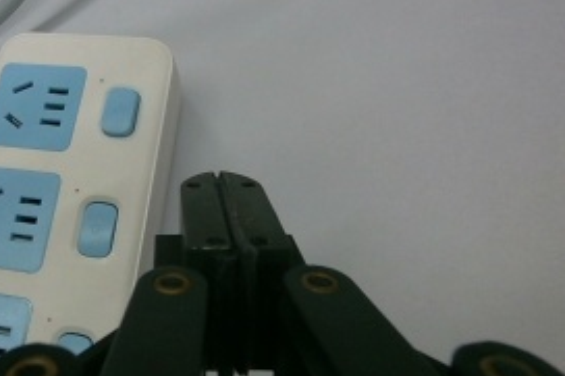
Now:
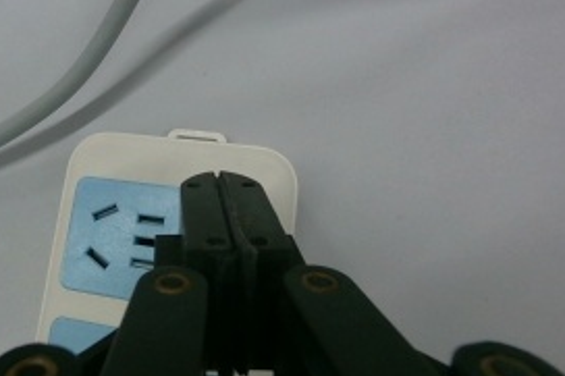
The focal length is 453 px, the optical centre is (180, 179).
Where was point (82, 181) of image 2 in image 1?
[6, 67]
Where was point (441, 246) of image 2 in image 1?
[294, 130]
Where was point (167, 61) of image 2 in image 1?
[89, 3]
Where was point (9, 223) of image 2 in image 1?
out of view
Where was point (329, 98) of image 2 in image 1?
[213, 27]
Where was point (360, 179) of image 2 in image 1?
[234, 84]
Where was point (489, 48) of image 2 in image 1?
out of view
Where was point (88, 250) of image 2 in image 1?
[6, 115]
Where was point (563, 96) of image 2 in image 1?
[384, 24]
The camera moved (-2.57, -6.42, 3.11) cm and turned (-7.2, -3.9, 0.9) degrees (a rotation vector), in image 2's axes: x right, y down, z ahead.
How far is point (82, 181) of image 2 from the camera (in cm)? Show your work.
In image 1: (6, 67)
Lens distortion: small
With the camera's turn undone = (6, 67) rotated by (7.2, 3.9, -0.9) degrees = (32, 10)
Parallax in y = 10 − 181 = -171 px
Pixels from centre = 10 − 179 = -169 px
Depth = (focal length × move down − pixels from centre × move ahead) ÷ parallax = (453 × (-6.42) − (-169) × 3.11) ÷ (-171) = (-2908.26 − (-525.59)) ÷ (-171) = -2382.67 ÷ (-171) = 13.9 cm
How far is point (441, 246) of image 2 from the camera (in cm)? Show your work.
In image 1: (294, 130)
Lens distortion: small
With the camera's turn undone = (294, 130) rotated by (7.2, 3.9, -0.9) degrees = (329, 68)
Parallax in y = 68 − 246 = -178 px
Pixels from centre = 68 − 179 = -111 px
Depth = (focal length × move down − pixels from centre × move ahead) ÷ parallax = (453 × (-6.42) − (-111) × 3.11) ÷ (-178) = (-2908.26 − (-345.21)) ÷ (-178) = -2563.05 ÷ (-178) = 14.4 cm
